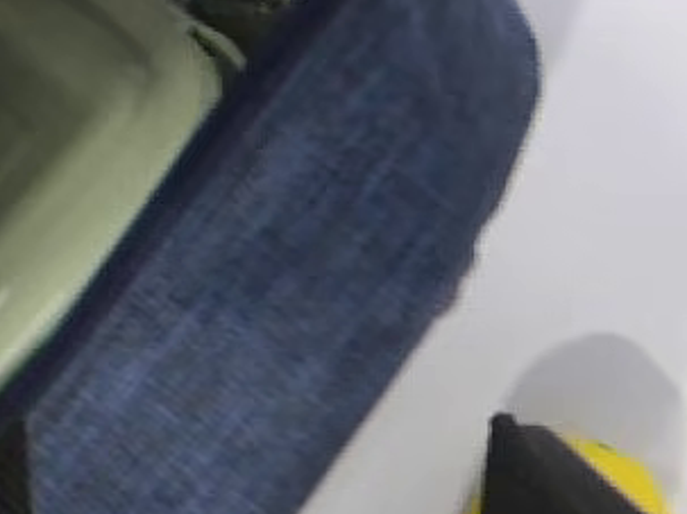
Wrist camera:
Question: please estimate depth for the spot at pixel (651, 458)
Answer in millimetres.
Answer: About 271 millimeters.

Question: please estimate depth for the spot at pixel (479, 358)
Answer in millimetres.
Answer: About 286 millimeters.

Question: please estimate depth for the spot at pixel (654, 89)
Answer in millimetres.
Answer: About 285 millimeters.

